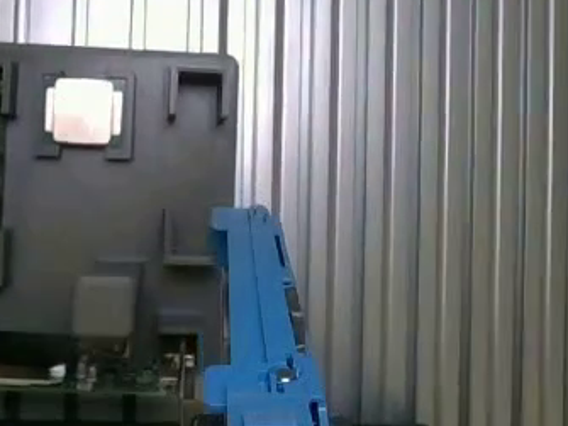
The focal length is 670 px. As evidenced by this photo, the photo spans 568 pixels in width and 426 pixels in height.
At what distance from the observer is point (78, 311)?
308 millimetres

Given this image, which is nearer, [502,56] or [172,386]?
[172,386]

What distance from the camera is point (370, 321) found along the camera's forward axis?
0.48m

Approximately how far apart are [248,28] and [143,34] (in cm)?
7.3

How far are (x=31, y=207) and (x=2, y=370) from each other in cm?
11.0

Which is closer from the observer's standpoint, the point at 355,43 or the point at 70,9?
the point at 70,9

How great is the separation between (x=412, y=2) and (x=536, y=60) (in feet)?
0.33

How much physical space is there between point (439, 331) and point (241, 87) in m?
0.22

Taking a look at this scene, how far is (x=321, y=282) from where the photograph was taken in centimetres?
47.2

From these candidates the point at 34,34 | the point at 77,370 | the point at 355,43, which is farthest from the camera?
the point at 355,43

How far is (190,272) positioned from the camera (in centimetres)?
44.6

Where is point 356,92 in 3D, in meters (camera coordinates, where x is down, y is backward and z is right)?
(-0.085, -0.476, 0.051)

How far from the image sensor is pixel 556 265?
0.51 metres

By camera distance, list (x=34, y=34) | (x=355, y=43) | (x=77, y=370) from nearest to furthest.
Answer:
1. (x=77, y=370)
2. (x=34, y=34)
3. (x=355, y=43)

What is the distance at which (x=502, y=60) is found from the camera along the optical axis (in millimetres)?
496

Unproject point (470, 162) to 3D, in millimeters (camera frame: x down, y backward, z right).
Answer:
(-37, -493, 133)

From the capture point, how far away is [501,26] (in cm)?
49.6

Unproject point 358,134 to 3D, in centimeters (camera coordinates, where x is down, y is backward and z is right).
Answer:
(-5.6, -47.8, 5.2)

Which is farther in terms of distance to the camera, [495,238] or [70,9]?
[495,238]

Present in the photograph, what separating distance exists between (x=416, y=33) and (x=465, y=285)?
0.606 feet

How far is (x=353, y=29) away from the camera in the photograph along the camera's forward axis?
18.62 inches

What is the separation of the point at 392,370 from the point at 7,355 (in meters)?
0.26

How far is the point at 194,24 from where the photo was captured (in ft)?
1.48
